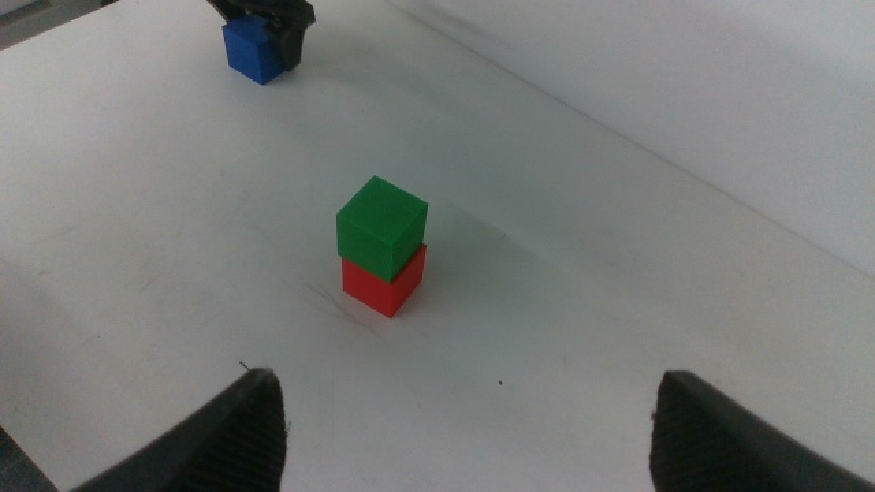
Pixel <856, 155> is 11 cm above the tabletop.
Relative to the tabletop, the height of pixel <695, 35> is 14 cm.
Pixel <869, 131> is 13 cm above the tabletop.
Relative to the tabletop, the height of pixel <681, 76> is 10 cm.
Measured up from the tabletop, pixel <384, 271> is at 6 cm.
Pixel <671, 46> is 12 cm above the tabletop.
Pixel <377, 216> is 10 cm above the tabletop.
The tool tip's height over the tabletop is 33 cm.
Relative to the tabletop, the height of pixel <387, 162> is 0 cm.
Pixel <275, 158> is 0 cm above the tabletop.
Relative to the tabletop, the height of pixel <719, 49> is 14 cm.
